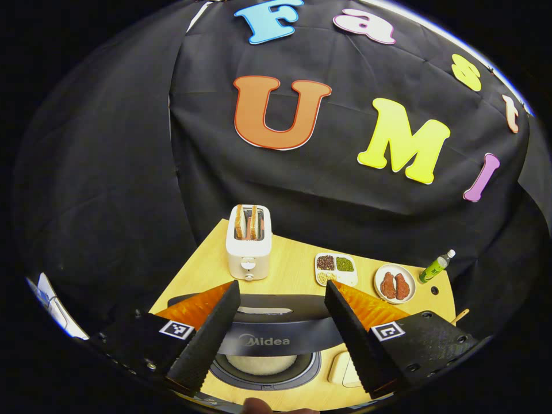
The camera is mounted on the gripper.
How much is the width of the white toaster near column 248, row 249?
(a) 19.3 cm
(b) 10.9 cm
b
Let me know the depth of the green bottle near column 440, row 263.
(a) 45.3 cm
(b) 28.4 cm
a
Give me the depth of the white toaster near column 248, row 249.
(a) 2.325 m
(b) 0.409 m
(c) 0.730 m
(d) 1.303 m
b
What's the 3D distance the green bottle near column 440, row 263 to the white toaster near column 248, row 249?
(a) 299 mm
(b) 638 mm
b
